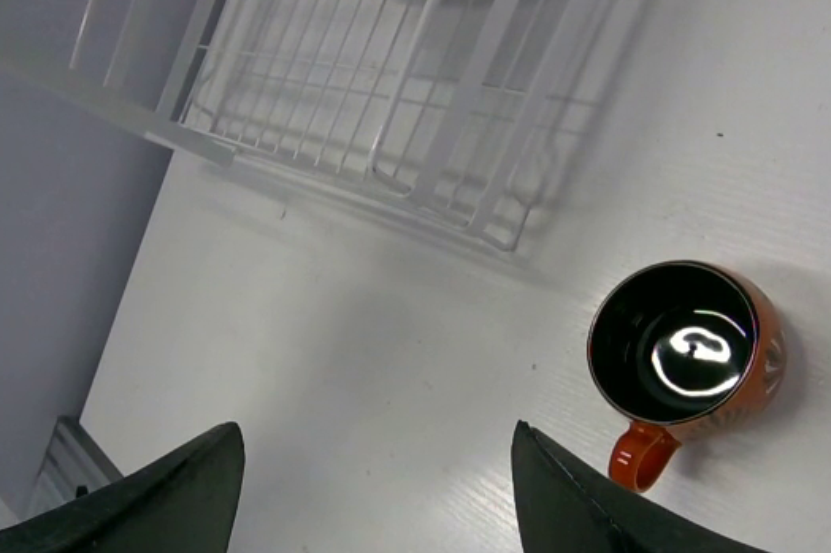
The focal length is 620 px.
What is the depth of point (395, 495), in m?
0.421
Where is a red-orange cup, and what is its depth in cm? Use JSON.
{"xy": [685, 338], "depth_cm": 30.2}
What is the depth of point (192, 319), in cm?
60.0
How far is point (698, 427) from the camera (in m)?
0.263
